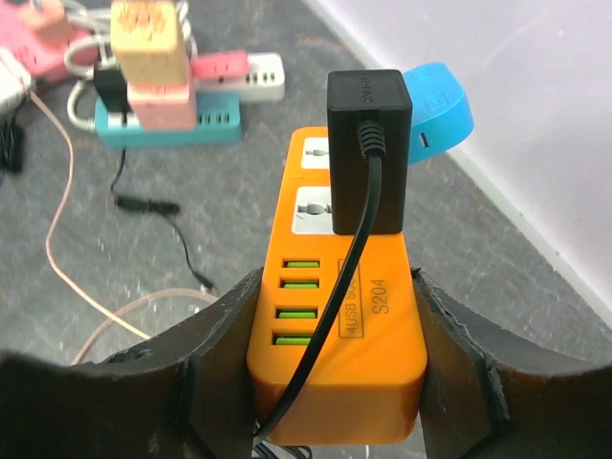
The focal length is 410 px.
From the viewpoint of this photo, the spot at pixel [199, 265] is 46.1 centimetres away.
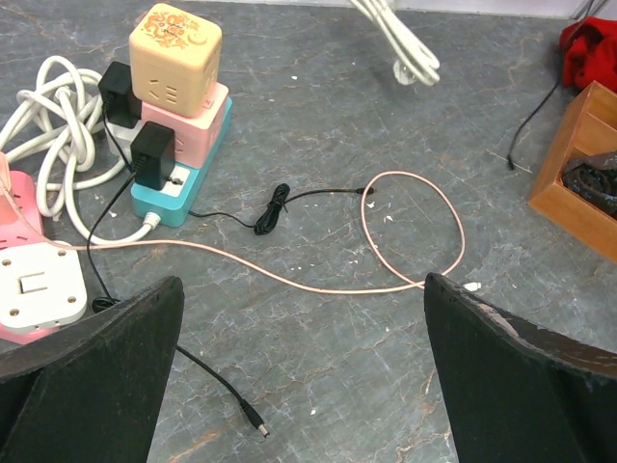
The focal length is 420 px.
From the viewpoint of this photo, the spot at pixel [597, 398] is 6.0 centimetres away.
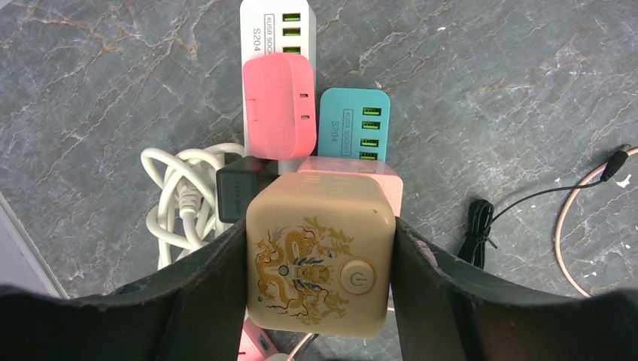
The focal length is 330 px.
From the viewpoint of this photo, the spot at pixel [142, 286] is 7.4 centimetres away.
